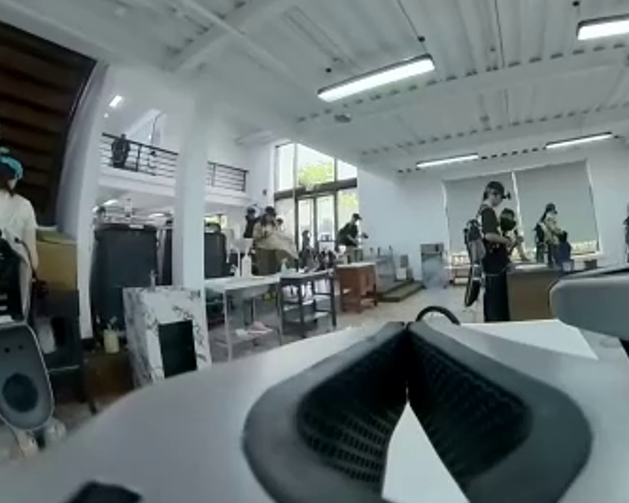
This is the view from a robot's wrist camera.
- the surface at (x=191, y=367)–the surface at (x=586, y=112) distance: 19 feet
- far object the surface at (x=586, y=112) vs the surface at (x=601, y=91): the surface at (x=586, y=112)
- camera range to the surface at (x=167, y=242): 10 feet
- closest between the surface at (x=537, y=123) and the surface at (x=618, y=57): the surface at (x=618, y=57)
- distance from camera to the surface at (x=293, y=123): 12 feet
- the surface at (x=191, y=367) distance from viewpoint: 7 feet
